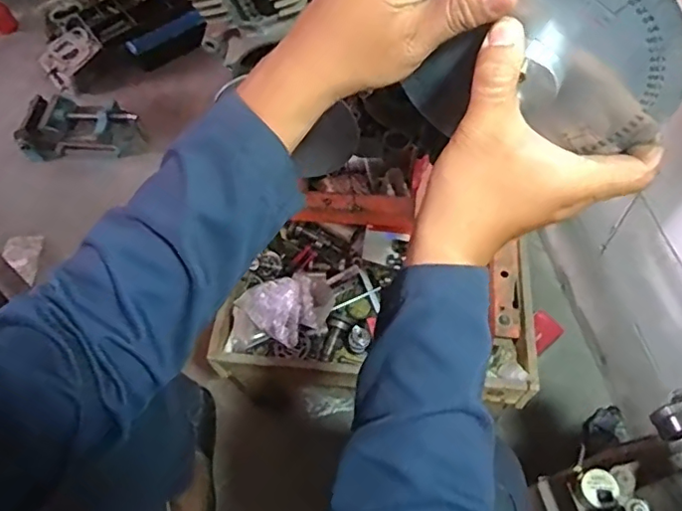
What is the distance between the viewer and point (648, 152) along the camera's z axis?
326mm

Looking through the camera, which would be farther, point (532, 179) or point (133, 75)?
point (133, 75)

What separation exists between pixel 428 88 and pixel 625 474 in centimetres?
50.1

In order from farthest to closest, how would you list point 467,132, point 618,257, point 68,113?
point 68,113 → point 618,257 → point 467,132

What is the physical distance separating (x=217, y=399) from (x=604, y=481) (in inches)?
32.96

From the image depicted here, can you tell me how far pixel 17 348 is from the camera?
0.357 metres

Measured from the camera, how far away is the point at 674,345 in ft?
2.954

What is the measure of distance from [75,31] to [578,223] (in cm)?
166.2

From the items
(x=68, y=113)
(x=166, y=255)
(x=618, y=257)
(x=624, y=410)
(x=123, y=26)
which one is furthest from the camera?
(x=123, y=26)

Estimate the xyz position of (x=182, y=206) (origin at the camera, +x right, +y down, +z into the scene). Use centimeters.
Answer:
(-9.9, -3.1, 34.7)

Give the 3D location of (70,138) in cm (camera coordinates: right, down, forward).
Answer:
(-77.0, -33.2, 158.5)

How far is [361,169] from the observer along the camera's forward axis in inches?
40.53

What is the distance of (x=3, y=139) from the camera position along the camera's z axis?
1.894 meters

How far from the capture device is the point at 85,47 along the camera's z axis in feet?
5.835

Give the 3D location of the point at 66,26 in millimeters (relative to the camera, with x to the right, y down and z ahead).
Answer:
(-901, -751, 1826)

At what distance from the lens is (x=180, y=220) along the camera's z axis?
1.146 feet

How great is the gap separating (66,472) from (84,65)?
5.533ft

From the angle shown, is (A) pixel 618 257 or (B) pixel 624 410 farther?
(B) pixel 624 410

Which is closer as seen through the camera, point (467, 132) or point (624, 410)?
point (467, 132)

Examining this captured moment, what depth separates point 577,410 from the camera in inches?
45.03

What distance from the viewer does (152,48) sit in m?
1.798

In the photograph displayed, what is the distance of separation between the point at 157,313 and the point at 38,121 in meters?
1.473

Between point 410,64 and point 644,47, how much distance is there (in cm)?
12.0
